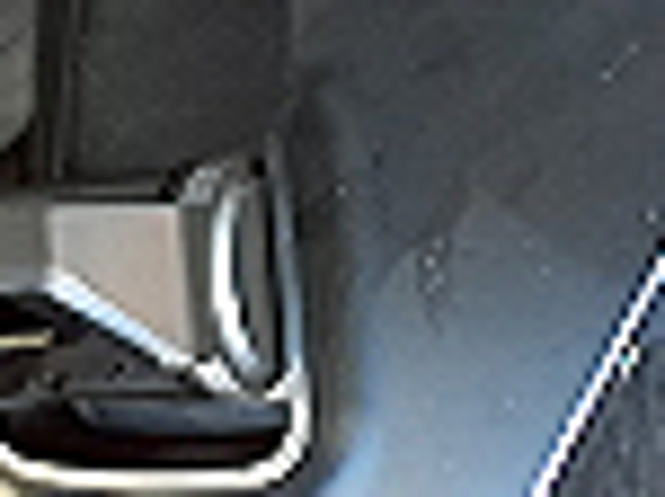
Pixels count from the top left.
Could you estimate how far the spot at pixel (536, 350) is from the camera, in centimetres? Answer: ~40.3 centimetres.
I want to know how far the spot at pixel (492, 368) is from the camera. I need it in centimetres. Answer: ~41.0 centimetres.
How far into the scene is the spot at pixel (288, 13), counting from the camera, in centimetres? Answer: ~50.5 centimetres.
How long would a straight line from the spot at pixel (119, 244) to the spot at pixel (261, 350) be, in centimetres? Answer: ~10.5 centimetres.
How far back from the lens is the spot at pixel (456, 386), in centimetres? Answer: ~41.5 centimetres.
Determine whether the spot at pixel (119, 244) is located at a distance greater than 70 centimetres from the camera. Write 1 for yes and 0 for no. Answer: 0
